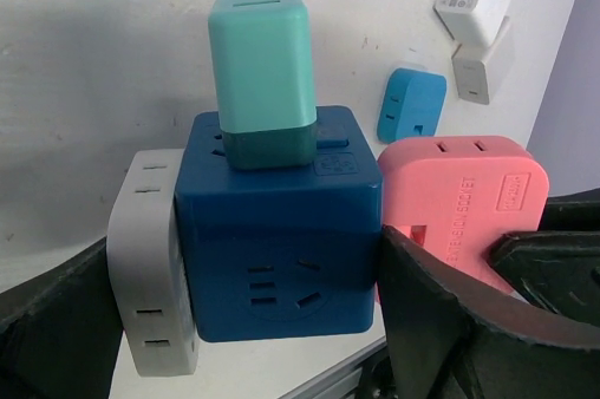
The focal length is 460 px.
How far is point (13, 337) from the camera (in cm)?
7.6
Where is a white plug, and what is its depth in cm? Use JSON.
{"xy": [480, 67], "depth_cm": 37.7}
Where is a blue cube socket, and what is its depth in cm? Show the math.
Pixel: (280, 241)
Edge pixels: (180, 228), (379, 218)
Apparent size = sqrt((379 - 180)^2 + (228 - 218)^2) = 199 px
Physical size: about 5.5 cm
Distance from the camera = focal length * physical size / apparent size = 460 * 5.5 / 199 = 12.7 cm
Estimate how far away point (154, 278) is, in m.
0.118
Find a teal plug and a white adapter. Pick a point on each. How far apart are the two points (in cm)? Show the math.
Teal plug: pixel (259, 28), depth: about 11.1 cm
White adapter: pixel (144, 256), depth: about 11.6 cm
Offset in the image plane: about 6.3 cm
Depth offset = 11.6 - 11.1 = 0.5 cm
Straight-line distance = sqrt(offset in the image plane^2 + depth offset^2) = sqrt(6.3^2 + 0.5^2) = 6.3 cm
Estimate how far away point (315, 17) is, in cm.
25.2
